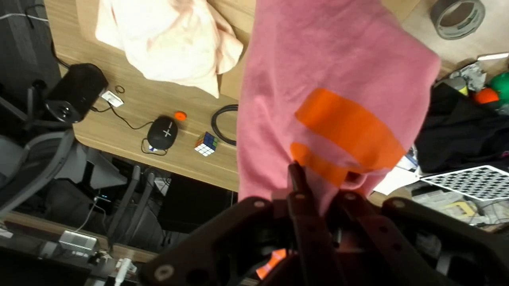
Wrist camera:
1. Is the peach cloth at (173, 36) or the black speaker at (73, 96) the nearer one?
peach cloth
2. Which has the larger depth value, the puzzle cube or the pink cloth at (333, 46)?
puzzle cube
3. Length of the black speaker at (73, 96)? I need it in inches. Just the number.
7.8
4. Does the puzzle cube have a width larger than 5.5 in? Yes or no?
no
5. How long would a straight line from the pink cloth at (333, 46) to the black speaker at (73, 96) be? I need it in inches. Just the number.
36.0
